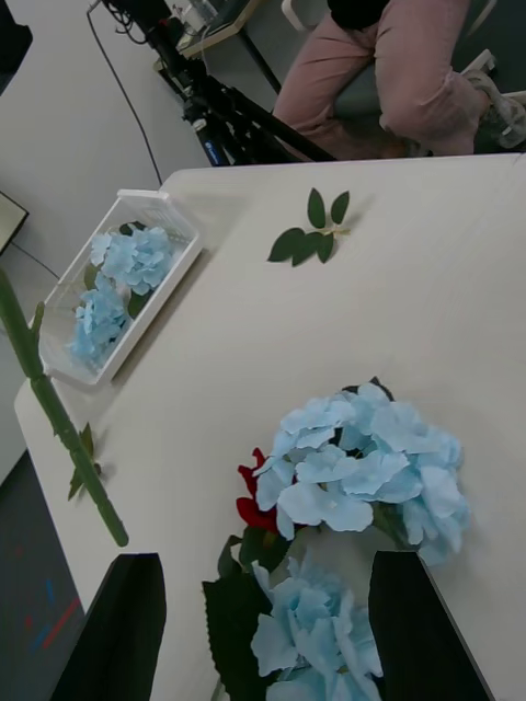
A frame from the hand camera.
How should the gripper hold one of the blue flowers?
Gently, by the stem, without crushing the petals.

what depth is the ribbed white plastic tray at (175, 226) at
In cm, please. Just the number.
81.0

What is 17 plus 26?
17 plus 26 is 43.

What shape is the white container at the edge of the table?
It is rectangular with raised sides.

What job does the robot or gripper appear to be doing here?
It seems to be sorting or picking up artificial flowers on a table.

